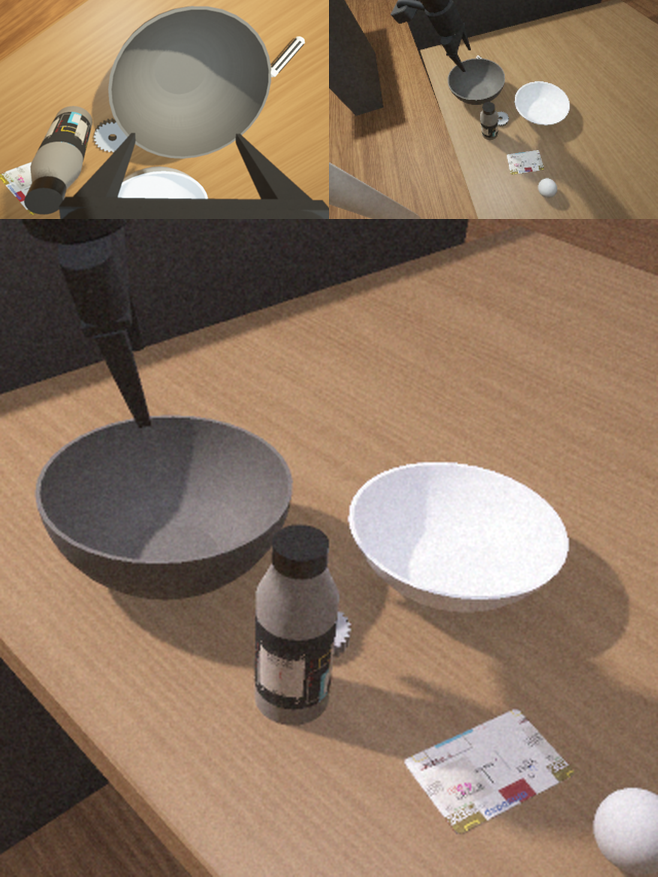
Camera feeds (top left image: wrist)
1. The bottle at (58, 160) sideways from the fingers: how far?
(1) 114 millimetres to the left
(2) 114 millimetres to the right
(1) 114 millimetres to the left
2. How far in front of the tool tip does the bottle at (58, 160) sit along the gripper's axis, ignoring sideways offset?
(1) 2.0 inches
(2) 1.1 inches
(1) 2.0 inches
